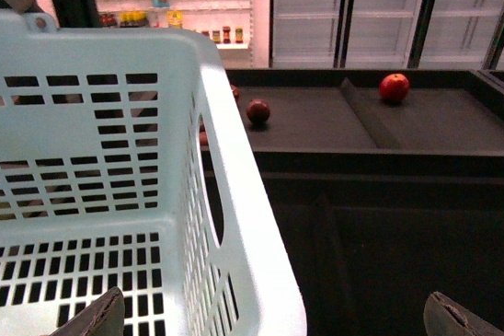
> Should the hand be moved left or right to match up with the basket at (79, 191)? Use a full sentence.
Measured against the claw, the basket at (79, 191) lies left.
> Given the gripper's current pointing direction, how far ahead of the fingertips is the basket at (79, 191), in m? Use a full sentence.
The approach depth from the fingertips to the basket at (79, 191) is about 0.240 m.
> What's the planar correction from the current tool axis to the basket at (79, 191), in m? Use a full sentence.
The in-plane displacement from the gripper axis to the basket at (79, 191) amounts to 0.166 m to the left and 0.080 m down.
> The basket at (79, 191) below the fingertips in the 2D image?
No.
